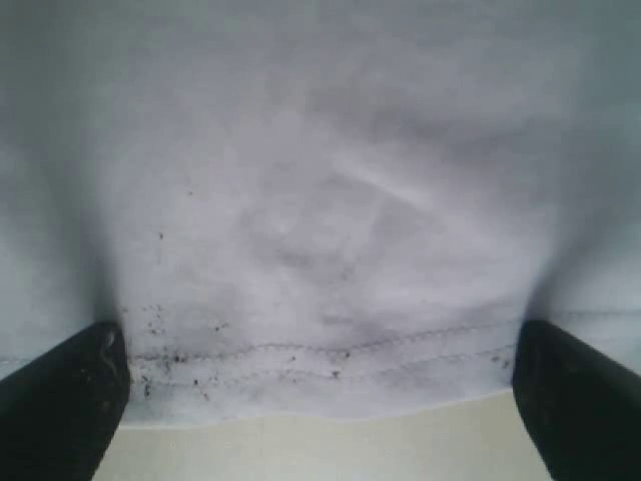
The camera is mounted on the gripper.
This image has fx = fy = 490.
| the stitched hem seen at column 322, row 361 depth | 128 millimetres |
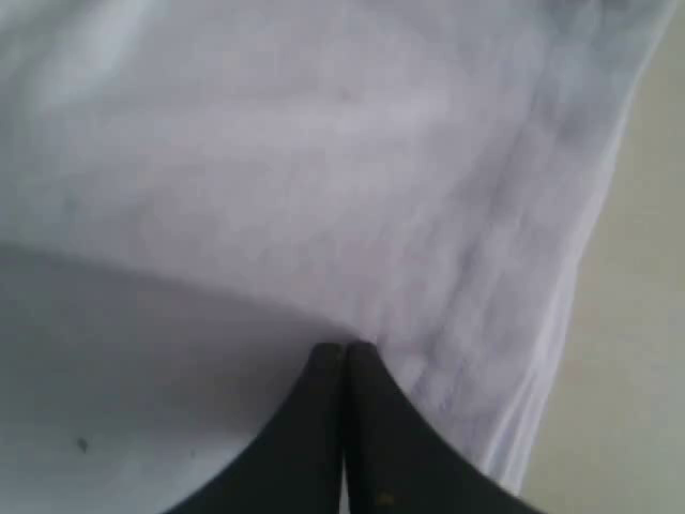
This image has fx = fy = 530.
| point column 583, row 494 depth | 131 millimetres |
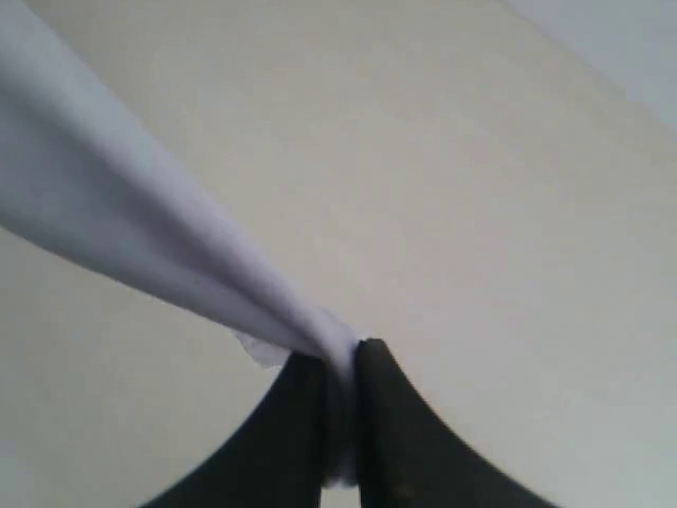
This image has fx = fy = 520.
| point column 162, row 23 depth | 460 millimetres |
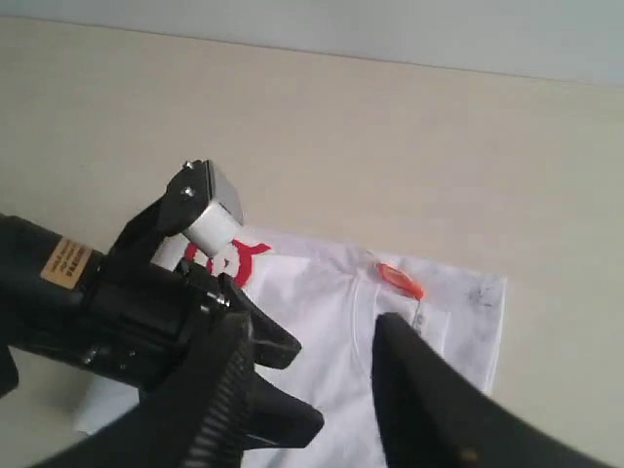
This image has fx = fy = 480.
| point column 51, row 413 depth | 468 millimetres |
